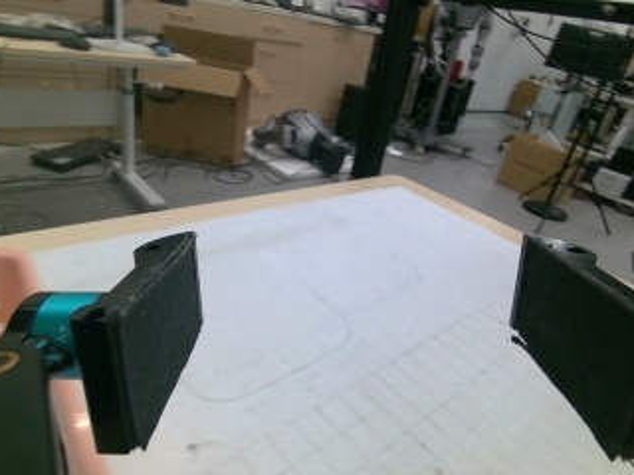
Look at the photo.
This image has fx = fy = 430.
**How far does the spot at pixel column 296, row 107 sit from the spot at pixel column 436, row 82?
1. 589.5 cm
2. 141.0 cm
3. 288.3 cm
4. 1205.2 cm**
2. 141.0 cm

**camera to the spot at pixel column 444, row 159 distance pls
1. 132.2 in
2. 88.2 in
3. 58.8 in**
1. 132.2 in

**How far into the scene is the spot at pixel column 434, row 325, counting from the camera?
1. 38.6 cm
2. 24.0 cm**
1. 38.6 cm

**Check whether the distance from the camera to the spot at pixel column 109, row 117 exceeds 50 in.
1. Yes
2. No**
1. Yes

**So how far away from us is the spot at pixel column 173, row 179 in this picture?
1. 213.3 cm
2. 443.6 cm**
1. 213.3 cm

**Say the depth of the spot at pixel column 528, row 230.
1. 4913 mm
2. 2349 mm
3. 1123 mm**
2. 2349 mm

